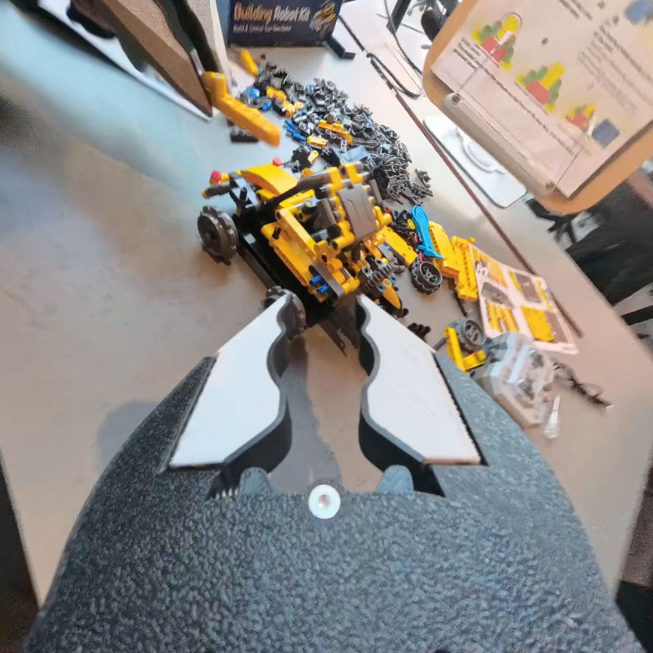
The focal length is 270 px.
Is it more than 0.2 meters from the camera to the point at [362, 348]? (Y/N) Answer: N
